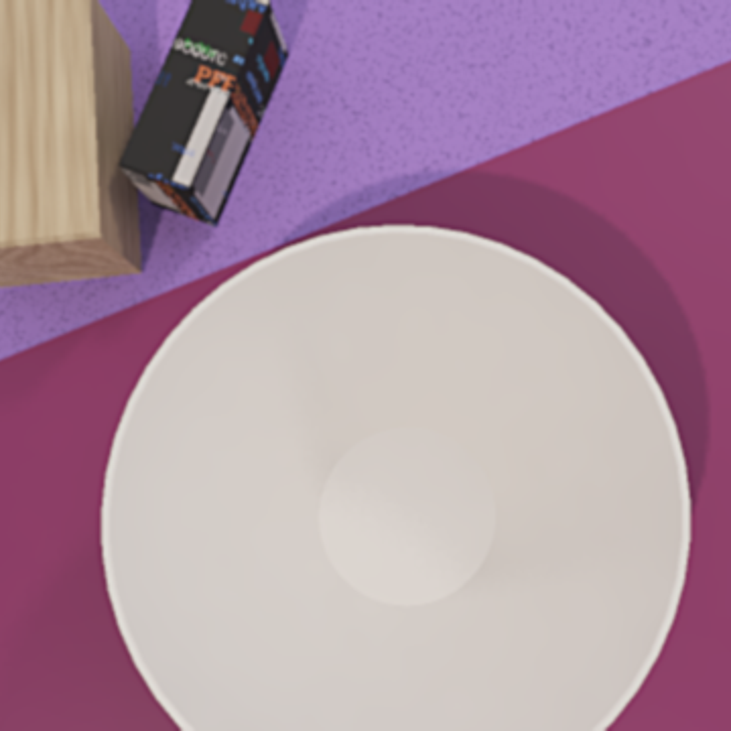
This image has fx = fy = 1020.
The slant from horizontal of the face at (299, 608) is 48 degrees.
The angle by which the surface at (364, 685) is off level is 48 degrees.
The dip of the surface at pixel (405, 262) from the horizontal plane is 53 degrees.
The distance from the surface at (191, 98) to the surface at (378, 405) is 4.6 inches.
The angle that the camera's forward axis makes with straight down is 12 degrees.
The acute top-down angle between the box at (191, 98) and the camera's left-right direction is 69 degrees.
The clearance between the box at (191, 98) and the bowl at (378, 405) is 1.9 inches.
